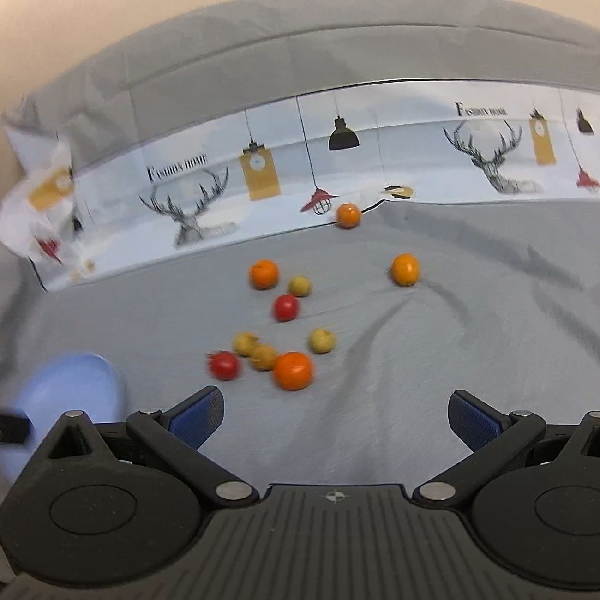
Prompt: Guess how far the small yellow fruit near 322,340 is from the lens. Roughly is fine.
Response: 14 in.

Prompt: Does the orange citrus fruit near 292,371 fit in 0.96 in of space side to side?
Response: Nope.

